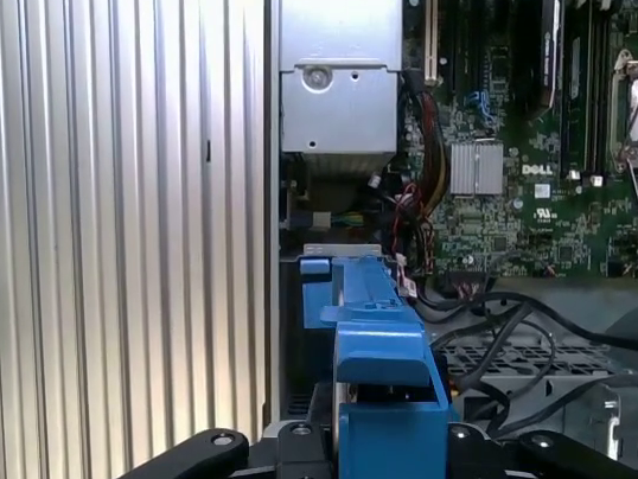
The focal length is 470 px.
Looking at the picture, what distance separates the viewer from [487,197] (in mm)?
396

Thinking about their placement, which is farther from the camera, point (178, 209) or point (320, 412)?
point (178, 209)

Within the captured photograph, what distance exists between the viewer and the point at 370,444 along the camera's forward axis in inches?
3.72

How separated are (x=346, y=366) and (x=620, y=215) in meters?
0.398

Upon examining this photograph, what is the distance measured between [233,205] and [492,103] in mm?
240

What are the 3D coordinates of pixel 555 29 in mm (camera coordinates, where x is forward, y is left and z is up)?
(326, -164, 146)

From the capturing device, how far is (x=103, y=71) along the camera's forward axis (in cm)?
41.9

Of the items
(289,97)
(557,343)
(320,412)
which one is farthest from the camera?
(557,343)

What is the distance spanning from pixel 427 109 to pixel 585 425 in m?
0.234

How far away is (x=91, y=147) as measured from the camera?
1.379ft

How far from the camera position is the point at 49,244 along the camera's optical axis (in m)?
0.420

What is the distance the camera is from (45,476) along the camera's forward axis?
425mm

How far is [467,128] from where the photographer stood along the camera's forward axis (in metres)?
0.394

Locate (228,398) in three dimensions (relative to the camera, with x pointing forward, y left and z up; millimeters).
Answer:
(424, 83, -146)

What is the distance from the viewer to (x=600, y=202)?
15.64 inches

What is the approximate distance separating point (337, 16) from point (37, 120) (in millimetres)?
306

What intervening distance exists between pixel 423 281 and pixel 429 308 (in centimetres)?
2.4

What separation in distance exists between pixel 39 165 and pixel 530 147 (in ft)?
1.398

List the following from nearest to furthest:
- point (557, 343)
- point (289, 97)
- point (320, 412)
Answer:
point (320, 412) < point (289, 97) < point (557, 343)

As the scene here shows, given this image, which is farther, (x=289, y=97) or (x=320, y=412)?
(x=289, y=97)

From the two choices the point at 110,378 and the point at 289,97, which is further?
the point at 110,378

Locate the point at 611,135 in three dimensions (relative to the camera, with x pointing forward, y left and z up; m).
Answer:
(0.393, -0.248, 0.088)

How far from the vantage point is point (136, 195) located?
42.2 centimetres
